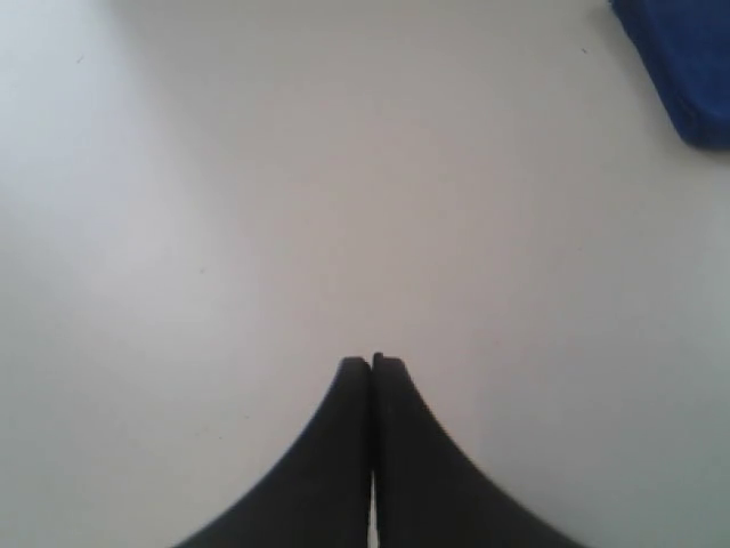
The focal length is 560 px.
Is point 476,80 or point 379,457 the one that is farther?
point 476,80

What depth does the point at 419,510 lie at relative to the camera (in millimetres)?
66

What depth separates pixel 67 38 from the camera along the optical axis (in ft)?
1.510

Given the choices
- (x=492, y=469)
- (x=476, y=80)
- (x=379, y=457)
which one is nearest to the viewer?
(x=379, y=457)

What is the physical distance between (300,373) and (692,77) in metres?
0.265

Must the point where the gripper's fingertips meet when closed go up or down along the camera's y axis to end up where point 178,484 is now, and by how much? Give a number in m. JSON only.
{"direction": "down", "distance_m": 0.057}

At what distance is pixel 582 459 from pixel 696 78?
0.745ft

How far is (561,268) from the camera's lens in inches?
9.80

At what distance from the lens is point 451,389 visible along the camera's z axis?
0.223 m

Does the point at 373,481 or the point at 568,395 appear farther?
the point at 568,395

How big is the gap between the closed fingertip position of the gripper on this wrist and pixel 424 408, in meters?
0.028

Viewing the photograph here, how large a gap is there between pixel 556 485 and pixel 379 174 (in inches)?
6.90

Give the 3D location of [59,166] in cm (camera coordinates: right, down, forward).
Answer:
(-18.8, -5.1, 35.3)

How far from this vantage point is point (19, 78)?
42.9 cm

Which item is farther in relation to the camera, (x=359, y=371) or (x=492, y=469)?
(x=492, y=469)

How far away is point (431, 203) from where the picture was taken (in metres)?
0.286

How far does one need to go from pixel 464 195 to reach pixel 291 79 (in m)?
0.162

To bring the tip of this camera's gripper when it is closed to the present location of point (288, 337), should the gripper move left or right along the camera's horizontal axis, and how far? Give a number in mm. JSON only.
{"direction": "left", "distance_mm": 35}

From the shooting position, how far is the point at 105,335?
0.262m

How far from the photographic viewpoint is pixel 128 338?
0.259 metres

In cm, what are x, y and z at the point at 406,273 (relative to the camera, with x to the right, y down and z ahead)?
(2.0, 1.2, 26.0)

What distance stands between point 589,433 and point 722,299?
8.3cm

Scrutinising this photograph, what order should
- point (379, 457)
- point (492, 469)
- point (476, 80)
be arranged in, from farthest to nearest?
point (476, 80), point (492, 469), point (379, 457)

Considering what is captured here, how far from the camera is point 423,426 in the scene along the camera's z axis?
3.44 inches

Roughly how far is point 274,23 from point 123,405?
30.9cm

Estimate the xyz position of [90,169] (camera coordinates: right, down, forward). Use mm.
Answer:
(-166, -48, 345)

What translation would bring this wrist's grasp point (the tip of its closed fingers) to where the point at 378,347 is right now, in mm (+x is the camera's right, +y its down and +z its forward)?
(5, 10, 119)
